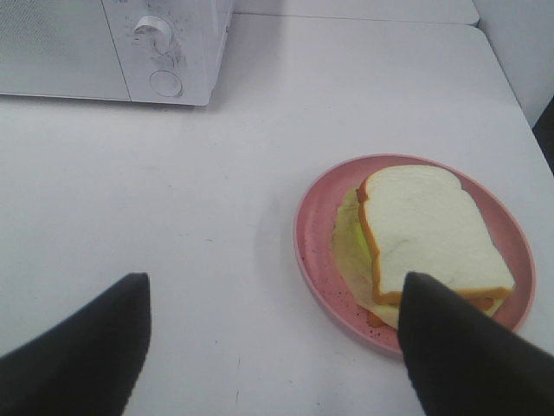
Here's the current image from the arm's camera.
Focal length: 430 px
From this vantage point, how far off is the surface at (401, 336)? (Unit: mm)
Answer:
121
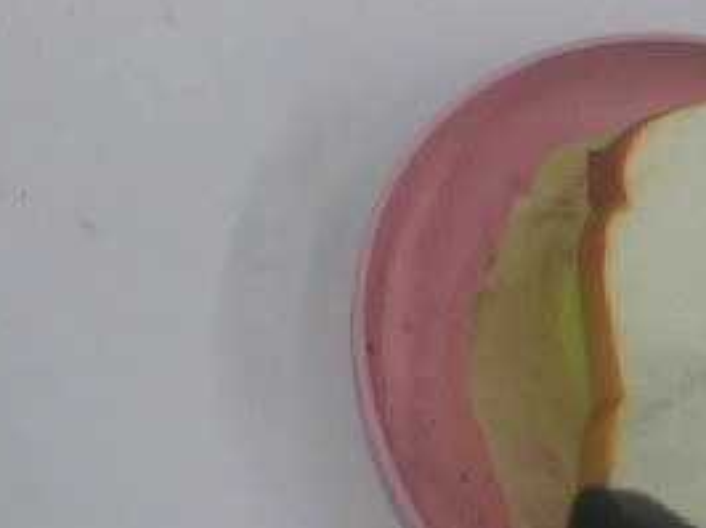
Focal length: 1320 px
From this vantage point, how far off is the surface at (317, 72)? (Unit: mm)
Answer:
433
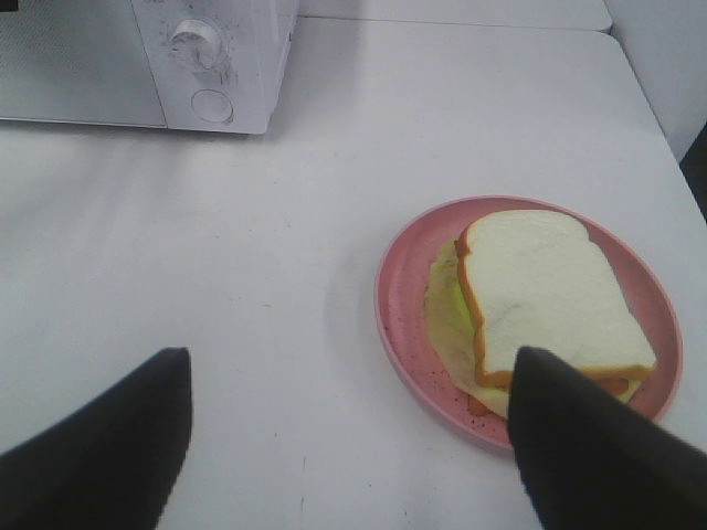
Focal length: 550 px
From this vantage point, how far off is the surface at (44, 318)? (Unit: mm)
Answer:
406
